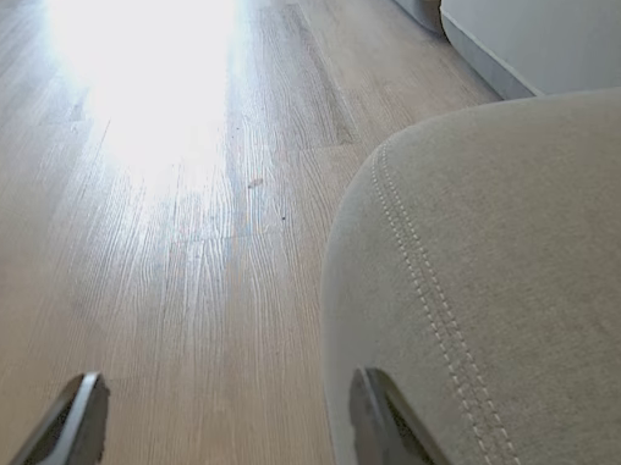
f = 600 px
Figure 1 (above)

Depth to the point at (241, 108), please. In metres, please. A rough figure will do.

roughly 1.35 m

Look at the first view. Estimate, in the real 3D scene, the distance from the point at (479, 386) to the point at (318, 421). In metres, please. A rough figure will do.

roughly 0.42 m

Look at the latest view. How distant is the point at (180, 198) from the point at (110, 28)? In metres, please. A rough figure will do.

roughly 1.23 m

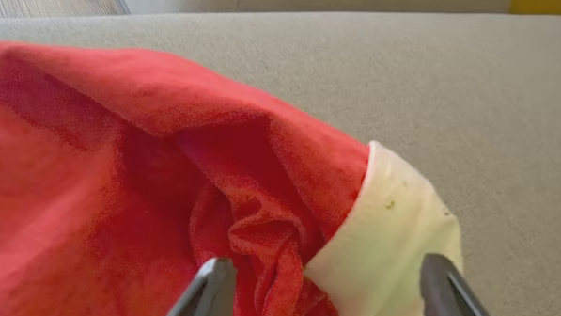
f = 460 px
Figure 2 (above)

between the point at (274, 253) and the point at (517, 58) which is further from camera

the point at (517, 58)

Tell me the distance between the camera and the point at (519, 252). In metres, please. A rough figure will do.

roughly 0.32 m

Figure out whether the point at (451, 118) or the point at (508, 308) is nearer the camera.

the point at (508, 308)

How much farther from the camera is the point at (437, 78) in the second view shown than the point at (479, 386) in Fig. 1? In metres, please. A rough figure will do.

0.20 m

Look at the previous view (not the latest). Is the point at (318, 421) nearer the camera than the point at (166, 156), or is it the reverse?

the point at (318, 421)

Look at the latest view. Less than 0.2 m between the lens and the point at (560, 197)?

no

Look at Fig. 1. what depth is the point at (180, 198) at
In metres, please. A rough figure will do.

roughly 1.03 m

